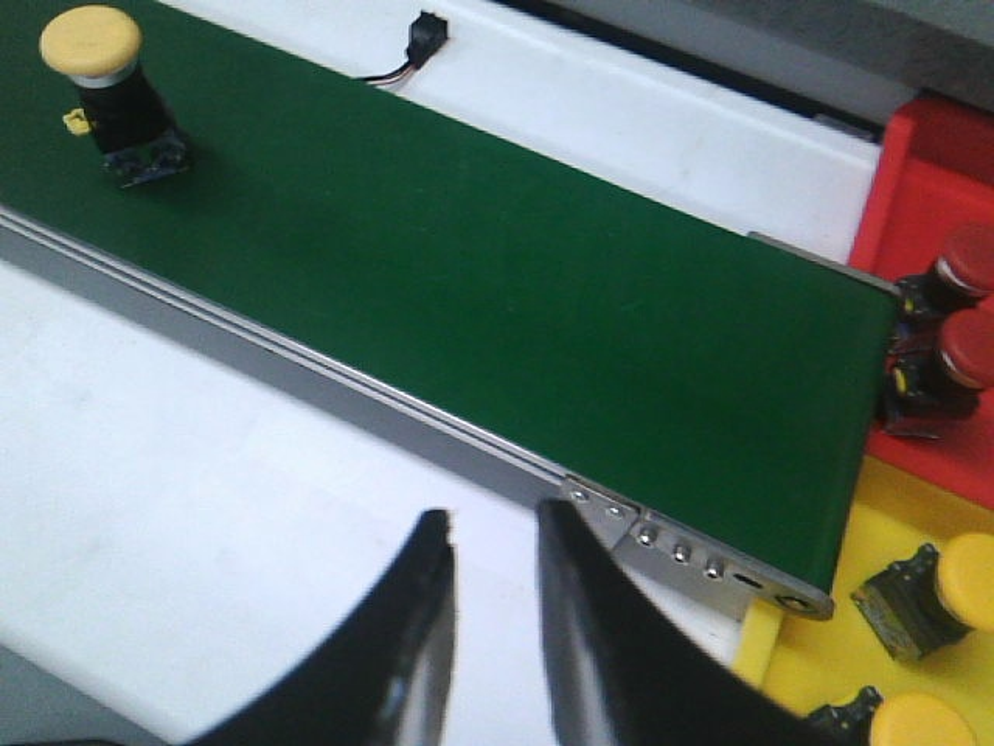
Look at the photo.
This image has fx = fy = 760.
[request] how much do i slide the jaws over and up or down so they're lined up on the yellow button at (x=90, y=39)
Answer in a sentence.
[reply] Adjust 16.8 cm left and 8.1 cm up.
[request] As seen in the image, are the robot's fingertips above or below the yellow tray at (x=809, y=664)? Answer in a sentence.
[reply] In the image, the robot's fingertips are above the yellow tray at (x=809, y=664).
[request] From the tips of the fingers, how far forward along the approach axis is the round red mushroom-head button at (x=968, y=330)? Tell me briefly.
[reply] About 22.8 cm.
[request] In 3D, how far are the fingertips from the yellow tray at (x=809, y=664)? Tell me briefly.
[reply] Estimated at 28.8 cm.
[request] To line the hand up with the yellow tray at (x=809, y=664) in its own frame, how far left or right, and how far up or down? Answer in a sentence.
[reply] To center the yellow tray at (x=809, y=664) on the tool axis, the gripper moves 13.8 cm right and 17.9 cm down.
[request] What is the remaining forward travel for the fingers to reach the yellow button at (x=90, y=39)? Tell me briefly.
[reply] About 24.0 cm.
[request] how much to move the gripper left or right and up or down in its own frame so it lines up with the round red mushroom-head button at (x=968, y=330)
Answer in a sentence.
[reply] Move the gripper 20.6 cm right and 3.9 cm down.
